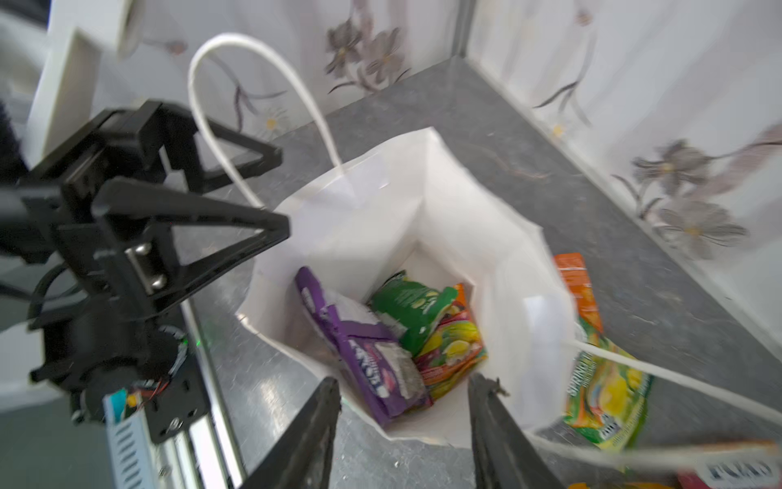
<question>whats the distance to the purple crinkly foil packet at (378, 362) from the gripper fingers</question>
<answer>around 12.4 centimetres</answer>
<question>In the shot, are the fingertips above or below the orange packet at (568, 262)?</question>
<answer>below</answer>
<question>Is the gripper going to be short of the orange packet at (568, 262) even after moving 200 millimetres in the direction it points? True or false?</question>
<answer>true</answer>
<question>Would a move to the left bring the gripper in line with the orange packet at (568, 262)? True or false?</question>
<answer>false</answer>
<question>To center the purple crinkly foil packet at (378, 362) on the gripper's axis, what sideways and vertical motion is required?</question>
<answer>1.5 centimetres to the left and 8.9 centimetres down</answer>
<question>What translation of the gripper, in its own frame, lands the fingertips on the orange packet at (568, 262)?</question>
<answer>26.9 centimetres to the right, 14.7 centimetres down and 31.0 centimetres forward</answer>
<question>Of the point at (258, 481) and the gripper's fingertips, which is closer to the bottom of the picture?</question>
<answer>the point at (258, 481)</answer>
